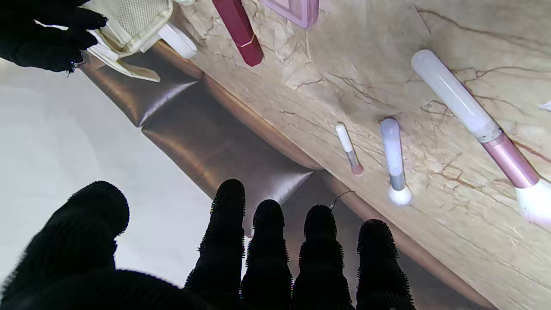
Next, the distance between the large pink-handled brush near (478, 125) and point (376, 68). In m, please. Round it. Number only.
Answer: 0.07
Camera distance of point (376, 68)? In m, please. Round it. Number only.
Answer: 0.17
what is distance between point (317, 201) and point (423, 92)
In m, please. Round it. Number only.
Answer: 0.37
